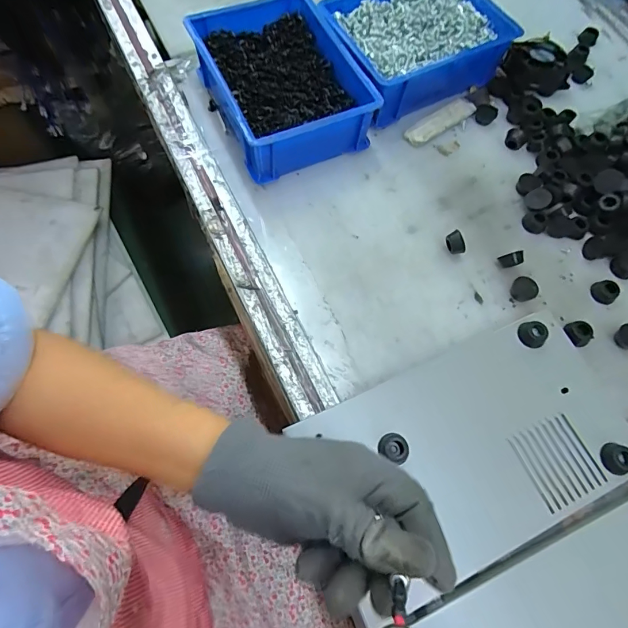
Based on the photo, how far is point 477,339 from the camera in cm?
38.9

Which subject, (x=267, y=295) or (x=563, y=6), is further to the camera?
(x=563, y=6)

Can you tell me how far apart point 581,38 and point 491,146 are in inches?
9.43

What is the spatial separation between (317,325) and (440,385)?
0.12 meters

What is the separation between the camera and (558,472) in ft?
1.11

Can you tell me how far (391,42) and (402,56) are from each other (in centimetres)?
2.6

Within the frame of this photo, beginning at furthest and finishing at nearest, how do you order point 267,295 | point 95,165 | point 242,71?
point 95,165 > point 242,71 > point 267,295

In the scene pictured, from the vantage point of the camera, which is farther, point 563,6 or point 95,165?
point 95,165

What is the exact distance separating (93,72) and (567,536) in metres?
1.28

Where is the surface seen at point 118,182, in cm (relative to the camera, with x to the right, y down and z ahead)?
(-56.3, -37.9, 119.1)

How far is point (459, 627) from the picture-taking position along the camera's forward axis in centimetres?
29.4

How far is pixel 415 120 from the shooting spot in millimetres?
490

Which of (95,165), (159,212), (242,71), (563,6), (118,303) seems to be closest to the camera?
(242,71)

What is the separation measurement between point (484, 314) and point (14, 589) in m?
0.39

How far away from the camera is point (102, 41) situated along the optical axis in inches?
37.63

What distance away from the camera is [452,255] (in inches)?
17.00

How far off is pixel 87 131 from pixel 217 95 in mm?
921

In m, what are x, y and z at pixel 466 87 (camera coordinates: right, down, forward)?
(0.186, -0.277, 0.506)

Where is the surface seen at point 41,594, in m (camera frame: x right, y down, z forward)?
(-0.132, 0.136, 0.201)

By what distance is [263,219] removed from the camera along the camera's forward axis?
1.417 feet

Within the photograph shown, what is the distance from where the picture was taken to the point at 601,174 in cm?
43.4

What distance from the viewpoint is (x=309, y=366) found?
0.38m

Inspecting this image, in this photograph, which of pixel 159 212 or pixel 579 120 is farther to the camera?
pixel 159 212
